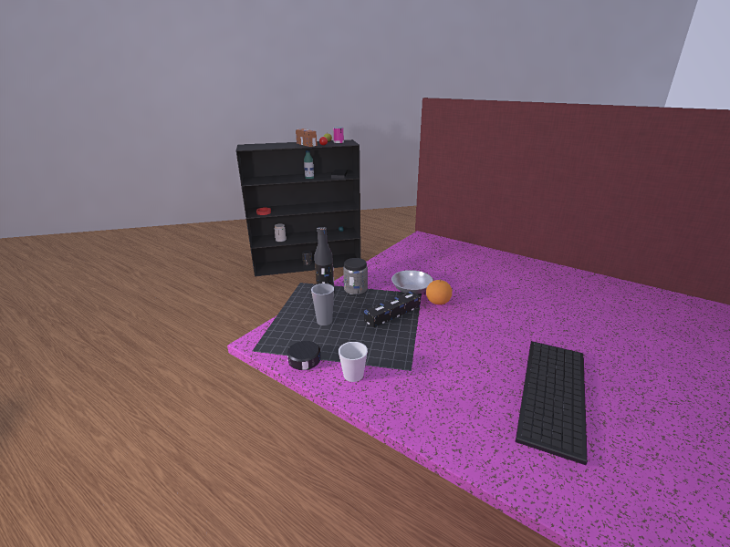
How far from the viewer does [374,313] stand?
1.18 m

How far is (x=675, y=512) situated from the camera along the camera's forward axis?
2.256 feet

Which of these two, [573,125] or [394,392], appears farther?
[573,125]

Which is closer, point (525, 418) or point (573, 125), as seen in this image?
point (525, 418)

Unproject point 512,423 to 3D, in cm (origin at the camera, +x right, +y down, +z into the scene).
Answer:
(31.7, 32.3, 86.2)

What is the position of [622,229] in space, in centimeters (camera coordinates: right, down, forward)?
(88.8, -15.2, 137.9)

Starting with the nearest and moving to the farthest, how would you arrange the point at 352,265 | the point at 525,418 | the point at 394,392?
the point at 525,418 < the point at 394,392 < the point at 352,265

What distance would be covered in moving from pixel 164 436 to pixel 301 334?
1069 mm

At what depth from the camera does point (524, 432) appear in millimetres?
819

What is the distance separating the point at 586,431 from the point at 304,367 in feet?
2.10

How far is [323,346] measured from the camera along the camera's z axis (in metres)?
1.10

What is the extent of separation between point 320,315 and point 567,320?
74.1cm

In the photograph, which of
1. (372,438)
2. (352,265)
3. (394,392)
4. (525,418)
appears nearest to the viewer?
(525,418)

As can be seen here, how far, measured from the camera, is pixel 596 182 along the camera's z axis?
137.4 cm

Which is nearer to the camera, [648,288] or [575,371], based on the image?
[575,371]

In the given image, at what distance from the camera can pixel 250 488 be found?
153.9cm

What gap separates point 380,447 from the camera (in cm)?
170.2

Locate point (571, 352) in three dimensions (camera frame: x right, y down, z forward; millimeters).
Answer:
(541, 207, 1048)

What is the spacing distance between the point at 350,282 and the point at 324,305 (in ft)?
0.65

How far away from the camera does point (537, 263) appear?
1557 millimetres

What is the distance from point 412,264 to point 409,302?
1.126 ft

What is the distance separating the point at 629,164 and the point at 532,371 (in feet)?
2.65

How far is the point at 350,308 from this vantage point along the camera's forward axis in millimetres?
1275
